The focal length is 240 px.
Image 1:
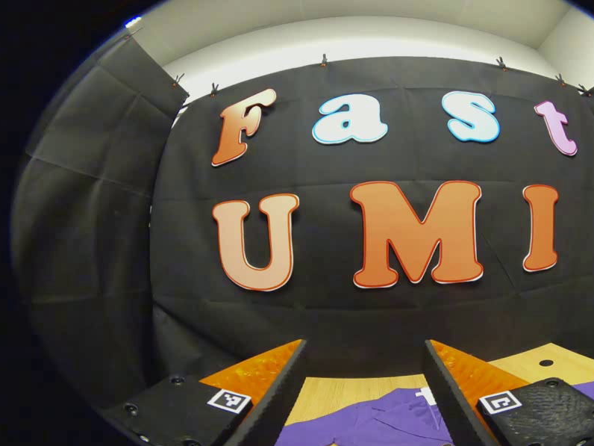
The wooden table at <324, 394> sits 23.2 inches from the camera.
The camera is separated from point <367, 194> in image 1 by 25.2 inches.
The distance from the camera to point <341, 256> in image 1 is 26.1 inches.
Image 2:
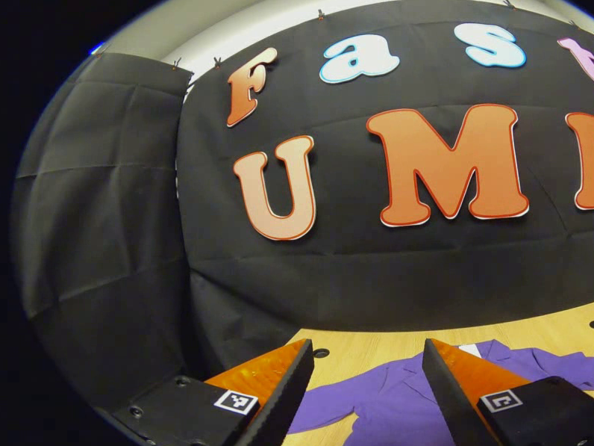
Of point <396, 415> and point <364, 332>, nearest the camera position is point <396, 415>.
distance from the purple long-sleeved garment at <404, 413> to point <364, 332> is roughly 17.1 inches
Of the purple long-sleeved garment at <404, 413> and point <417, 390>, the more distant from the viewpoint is point <417, 390>.
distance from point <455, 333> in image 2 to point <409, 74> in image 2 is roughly 35.3 inches
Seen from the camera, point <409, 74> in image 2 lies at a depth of 18.6 inches.
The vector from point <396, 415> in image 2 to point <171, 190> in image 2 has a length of 44.0 inches.
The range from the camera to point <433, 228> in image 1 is 22.4 inches.
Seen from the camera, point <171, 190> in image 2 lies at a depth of 36.2 inches.
